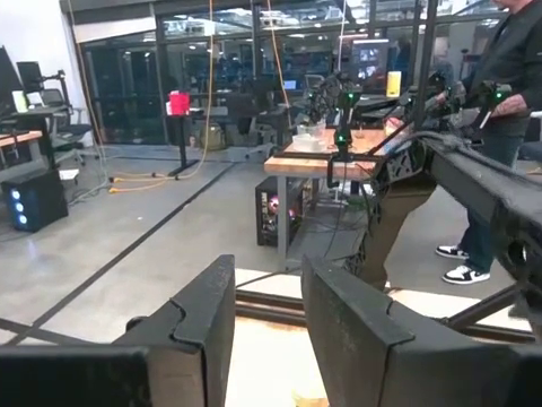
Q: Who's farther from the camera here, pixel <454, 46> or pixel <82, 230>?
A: pixel <454, 46>
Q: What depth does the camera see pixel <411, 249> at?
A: 2.99 m
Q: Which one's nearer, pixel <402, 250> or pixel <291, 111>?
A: pixel <402, 250>
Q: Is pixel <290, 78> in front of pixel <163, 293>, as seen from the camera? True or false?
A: false
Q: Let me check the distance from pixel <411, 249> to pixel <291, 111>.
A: 2.30 m
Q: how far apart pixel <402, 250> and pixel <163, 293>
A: 1.86 m
